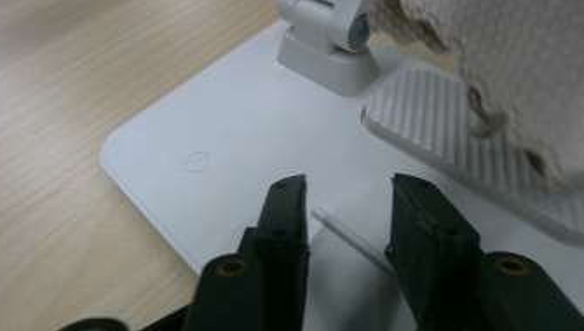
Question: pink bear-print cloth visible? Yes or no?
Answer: no

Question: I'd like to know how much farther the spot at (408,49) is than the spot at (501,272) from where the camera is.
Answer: 0.135 m

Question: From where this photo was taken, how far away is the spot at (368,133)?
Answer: 0.139 m

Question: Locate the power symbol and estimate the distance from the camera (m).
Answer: (197,159), 0.145 m

